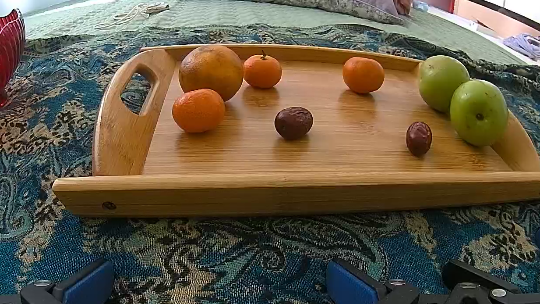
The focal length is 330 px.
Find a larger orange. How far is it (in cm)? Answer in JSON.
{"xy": [214, 67], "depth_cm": 23.0}
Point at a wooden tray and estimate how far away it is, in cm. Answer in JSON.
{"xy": [353, 162], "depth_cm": 20.1}
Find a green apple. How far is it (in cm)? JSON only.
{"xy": [477, 106], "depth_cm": 19.4}
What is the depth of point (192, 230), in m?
0.165
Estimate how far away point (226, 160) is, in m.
0.204
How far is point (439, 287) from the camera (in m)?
0.129
